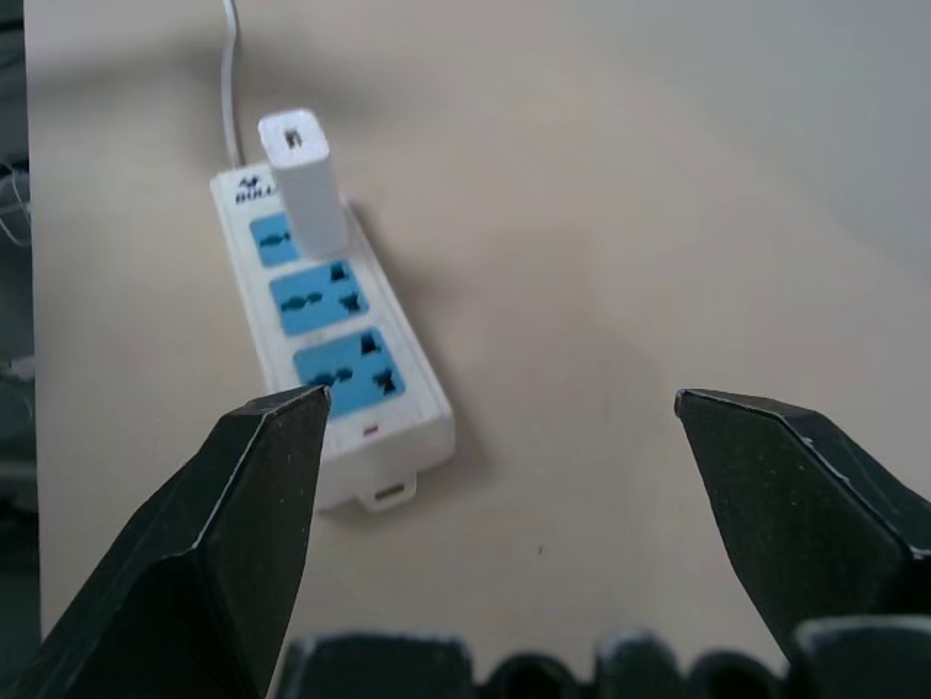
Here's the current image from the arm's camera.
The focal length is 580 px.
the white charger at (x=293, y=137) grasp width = 2.1 cm
